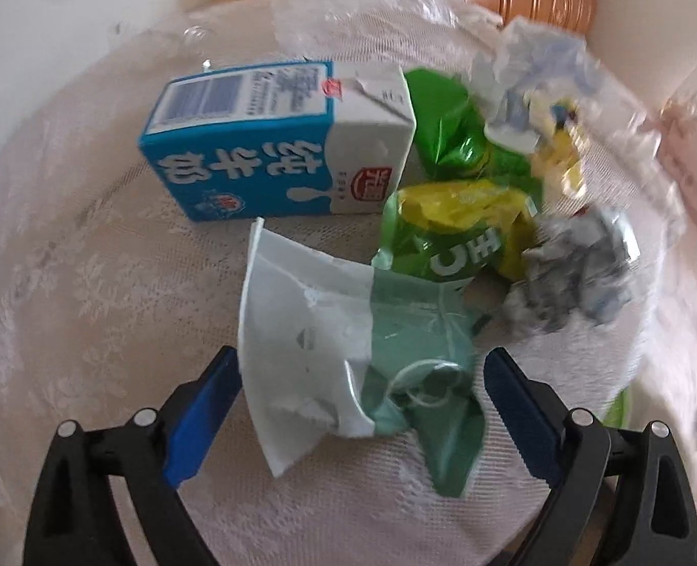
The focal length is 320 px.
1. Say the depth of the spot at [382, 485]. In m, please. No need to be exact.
I'd estimate 0.11 meters.
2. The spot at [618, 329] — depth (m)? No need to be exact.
Its depth is about 0.14 meters.
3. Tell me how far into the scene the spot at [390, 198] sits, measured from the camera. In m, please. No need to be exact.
Approximately 0.12 meters.
